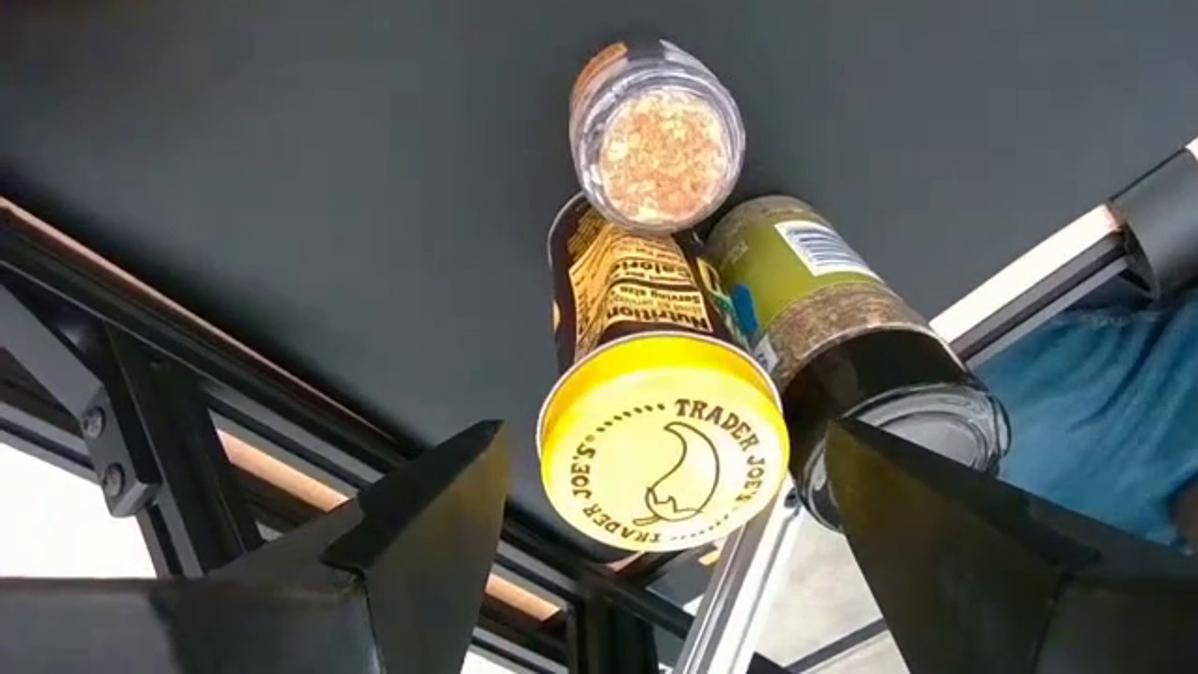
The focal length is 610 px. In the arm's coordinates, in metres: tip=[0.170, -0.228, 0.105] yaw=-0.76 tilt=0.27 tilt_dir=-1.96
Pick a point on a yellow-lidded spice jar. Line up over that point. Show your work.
Yellow-lidded spice jar: pixel (667, 459)
Where the gripper would land: (659, 445)
Gap right in the image ≈ 0.002 m
Gap up in the image ≈ -0.004 m
Image right, in the arm's axes = (cos(yaw), sin(yaw)) = (cos(-0.76), sin(-0.76)) = (0.725, -0.689)
Image up, in the arm's axes = (-sin(yaw), cos(yaw)) = (0.689, 0.725)
Move = gap right · image right + gap up · image up = 0.002 · (0.725, -0.689) + (-0.004) · (0.689, 0.725) = (-0.001, -0.004) m
Goal = tip + move = (0.170, -0.228) + (-0.001, -0.004) = (0.169, -0.232) m
Length of the move = √((-0.001)² + (-0.004)²) = 0.004 m
Lined up to begin with (within 0.02 m)? 0.004 < 0.02, so yes
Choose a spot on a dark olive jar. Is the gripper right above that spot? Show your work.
Dark olive jar: pixel (845, 328)
Where the gripper would land: (659, 445)
Gap right in the image ≈ 0.047 m
Gap up in the image ≈ 0.004 m
Image right, in the arm's axes = (cos(yaw), sin(yaw)) = (cos(-0.76), sin(-0.76)) = (0.725, -0.689)
Image up, in the arm's axes = (-sin(yaw), cos(yaw)) = (0.689, 0.725)
Move = gap right · image right + gap up · image up = 0.047 · (0.725, -0.689) + 0.004 · (0.689, 0.725) = (0.037, -0.029) m
Goal = tip + move = (0.170, -0.228) + (0.037, -0.029) = (0.207, -0.257) m
Length of the move = √(0.037² + (-0.029)²) = 0.047 m
Lined up (within 0.02 m)? 0.047 ≥ 0.02, so no
